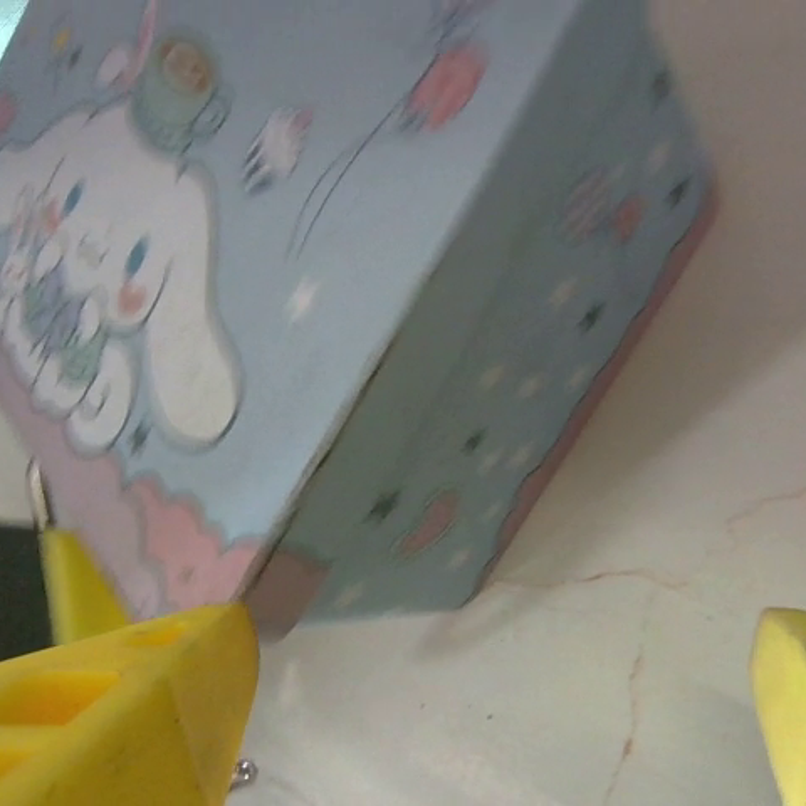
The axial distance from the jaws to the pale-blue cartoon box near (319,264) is 30mm.
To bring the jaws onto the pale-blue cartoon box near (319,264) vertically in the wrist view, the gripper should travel 46mm up.
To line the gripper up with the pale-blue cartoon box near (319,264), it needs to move 29mm left.
